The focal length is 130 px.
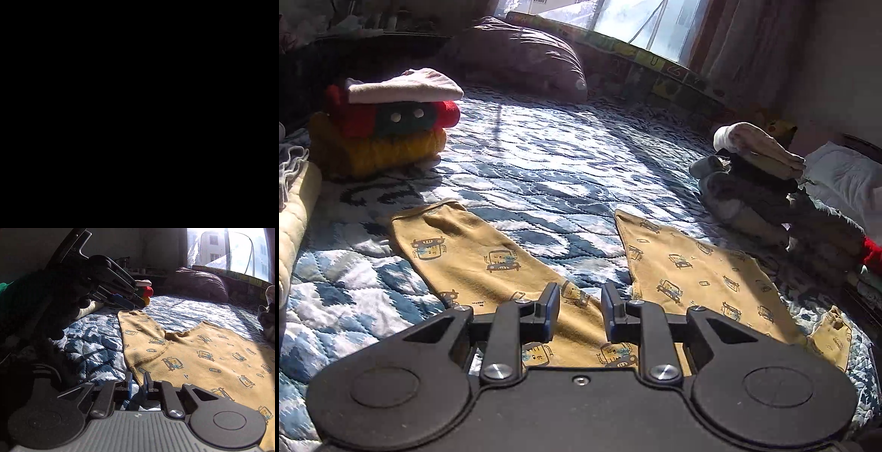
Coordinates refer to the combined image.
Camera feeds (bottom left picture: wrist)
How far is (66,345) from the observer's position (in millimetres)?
259

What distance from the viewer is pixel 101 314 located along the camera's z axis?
452 millimetres

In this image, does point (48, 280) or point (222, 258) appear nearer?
point (48, 280)

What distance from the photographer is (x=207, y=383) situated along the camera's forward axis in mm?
160

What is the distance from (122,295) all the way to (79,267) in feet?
0.295

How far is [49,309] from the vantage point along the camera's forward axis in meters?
0.151

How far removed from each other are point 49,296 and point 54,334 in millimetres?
56

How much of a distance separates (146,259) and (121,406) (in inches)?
97.66

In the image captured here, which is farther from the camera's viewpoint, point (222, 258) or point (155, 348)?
point (222, 258)

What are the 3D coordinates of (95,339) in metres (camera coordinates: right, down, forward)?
(-0.091, -0.001, 0.274)

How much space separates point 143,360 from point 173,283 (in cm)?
131.3

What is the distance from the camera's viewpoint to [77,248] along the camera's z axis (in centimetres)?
14.5

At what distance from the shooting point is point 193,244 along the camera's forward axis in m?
1.452

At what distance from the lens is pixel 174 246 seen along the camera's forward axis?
5.418 feet

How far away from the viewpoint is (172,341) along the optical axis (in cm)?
26.4

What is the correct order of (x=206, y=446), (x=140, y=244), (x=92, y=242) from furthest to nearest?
(x=140, y=244)
(x=92, y=242)
(x=206, y=446)

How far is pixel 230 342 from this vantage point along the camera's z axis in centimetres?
27.1

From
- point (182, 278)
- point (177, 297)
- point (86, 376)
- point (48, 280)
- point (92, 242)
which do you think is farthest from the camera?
point (92, 242)

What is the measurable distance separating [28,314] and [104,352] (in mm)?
147

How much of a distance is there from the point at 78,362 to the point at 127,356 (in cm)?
8.6

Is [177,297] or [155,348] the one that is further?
[177,297]

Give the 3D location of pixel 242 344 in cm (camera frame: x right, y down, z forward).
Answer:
(26.5, 1.0, 25.6)

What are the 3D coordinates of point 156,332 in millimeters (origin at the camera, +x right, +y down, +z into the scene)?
(44, -17, 306)
